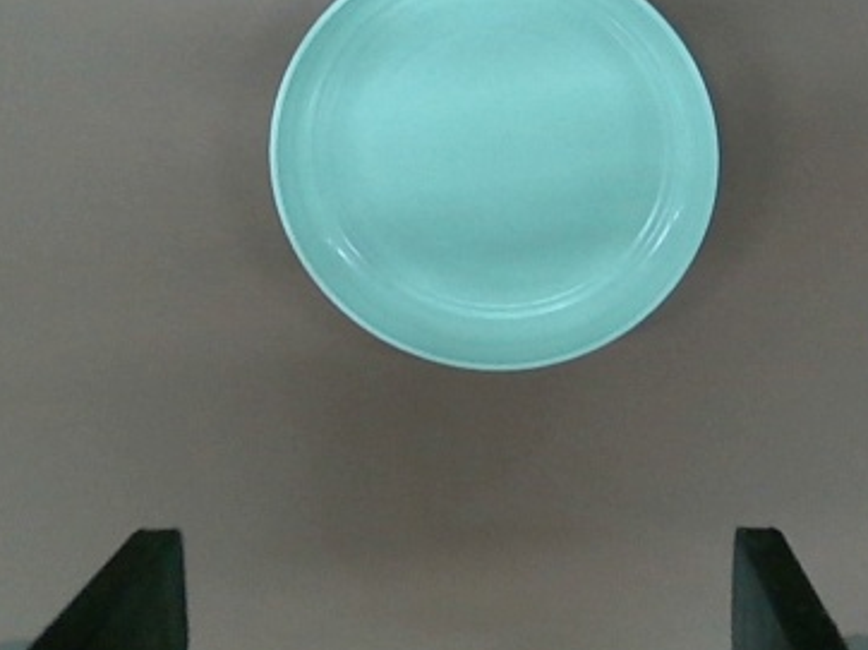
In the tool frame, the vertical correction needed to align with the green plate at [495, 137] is 0.07 meters up.
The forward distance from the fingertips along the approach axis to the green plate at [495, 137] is 0.27 meters.
